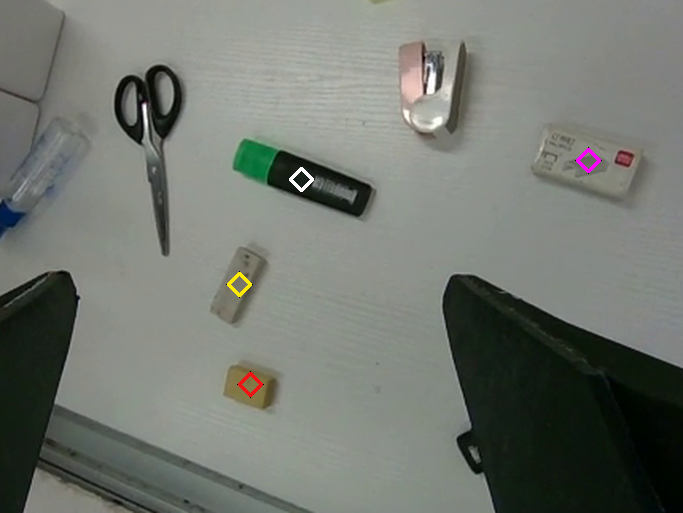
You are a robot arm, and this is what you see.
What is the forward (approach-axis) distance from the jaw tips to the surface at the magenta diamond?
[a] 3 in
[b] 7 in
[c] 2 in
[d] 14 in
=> b
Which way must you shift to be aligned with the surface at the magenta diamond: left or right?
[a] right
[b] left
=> a
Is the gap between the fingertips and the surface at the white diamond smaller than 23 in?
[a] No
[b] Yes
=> b
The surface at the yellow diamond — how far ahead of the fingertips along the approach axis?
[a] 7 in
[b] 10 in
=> a
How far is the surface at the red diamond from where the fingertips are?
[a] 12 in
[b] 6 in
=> a
